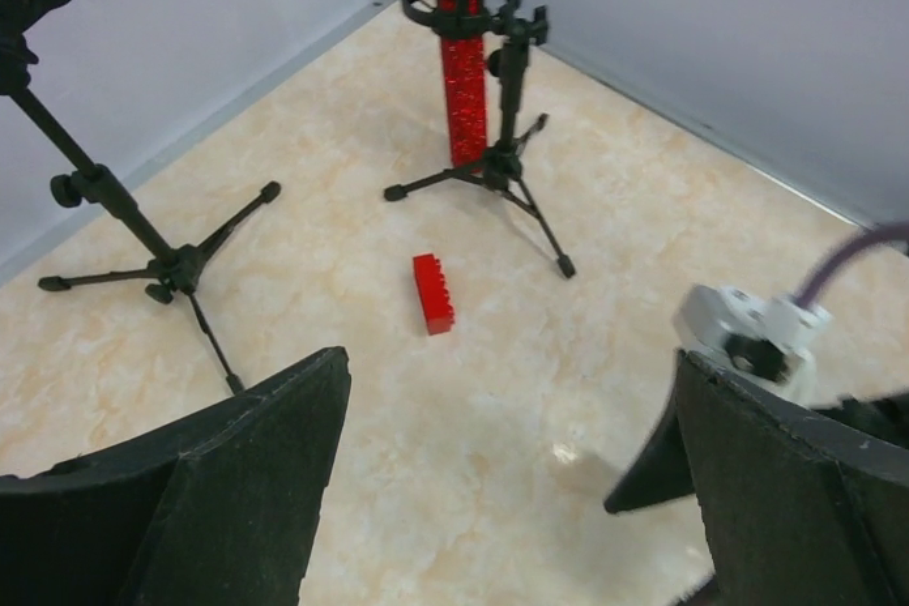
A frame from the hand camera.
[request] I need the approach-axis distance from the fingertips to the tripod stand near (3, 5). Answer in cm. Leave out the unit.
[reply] 20.3
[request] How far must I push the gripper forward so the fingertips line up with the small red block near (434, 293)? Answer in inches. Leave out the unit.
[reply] 9.0
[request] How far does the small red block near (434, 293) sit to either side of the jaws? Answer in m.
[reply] left: 0.062
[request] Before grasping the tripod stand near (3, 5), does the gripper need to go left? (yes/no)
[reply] yes
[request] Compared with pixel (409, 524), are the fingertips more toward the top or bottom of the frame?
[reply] top
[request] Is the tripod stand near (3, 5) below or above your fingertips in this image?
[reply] above
